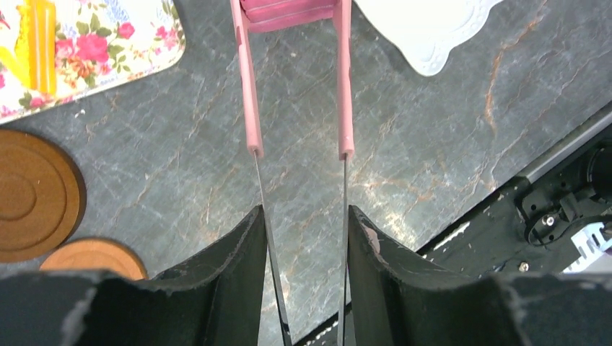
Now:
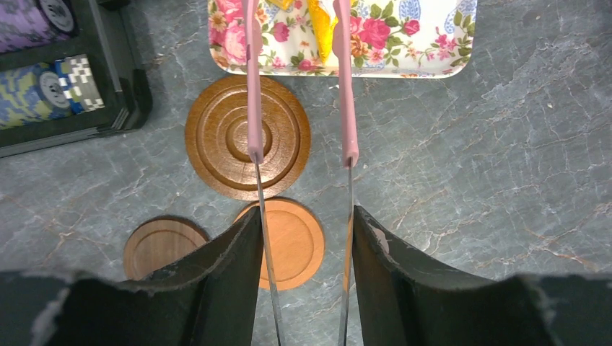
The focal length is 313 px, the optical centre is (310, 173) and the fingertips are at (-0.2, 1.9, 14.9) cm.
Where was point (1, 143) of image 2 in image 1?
out of view
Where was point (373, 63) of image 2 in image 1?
[105, 77]
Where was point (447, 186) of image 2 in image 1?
[235, 163]
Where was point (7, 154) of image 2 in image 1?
out of view
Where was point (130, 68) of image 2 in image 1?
out of view
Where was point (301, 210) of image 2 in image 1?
[99, 245]
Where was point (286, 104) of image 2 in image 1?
[30, 148]
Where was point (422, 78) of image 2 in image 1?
[157, 73]
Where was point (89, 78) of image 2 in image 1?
out of view
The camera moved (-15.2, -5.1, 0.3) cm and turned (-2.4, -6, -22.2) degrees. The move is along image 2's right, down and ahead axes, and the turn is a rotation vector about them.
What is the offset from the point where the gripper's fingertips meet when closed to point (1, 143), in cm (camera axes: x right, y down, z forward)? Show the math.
Match in image 1: out of view, so can't triangulate
Depth by eye: about 23.3 cm
Right of the camera: about -23.3 cm
Down from the camera: about -2.3 cm
Offset = (right, down, depth) - fingertips = (-23.3, -2.3, 23.3) - (-0.2, 1.9, 14.9) = (-23.1, -4.2, 8.4) cm
Is that point where the fingertips would close? no
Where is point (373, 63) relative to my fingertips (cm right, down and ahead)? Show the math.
Match in image 1: (105, 77)
Lens distortion: small
With the camera's turn undone = (105, 77) rotated by (2.4, 6, 22.2) degrees = (196, 6)
Shift in x = 196 - 373 = -177 px
Pixels from centre = 196 - 310 = -114 px
Depth = (focal length * move right - pixels from centre * move ahead) / shift = (313 * (-15.2) - (-114) * 0.3) / (-177) = (-4757.6 - (-34.2)) / (-177) = -4723.4 / (-177) = 26.7 cm
Right of the camera = (x - centre x) * depth / focal length = (373 - 310) * 26.7 / 313 = 5.4 cm
Down from the camera = (y - centre y) * depth / focal length = (63 - 173) * 26.7 / 313 = -9.4 cm
Offset = (right, down, depth) - fingertips = (5.4, -9.4, 26.7) - (-0.2, 1.9, 14.9) = (5.6, -11.3, 11.8) cm
Is that point where the fingertips would close? no
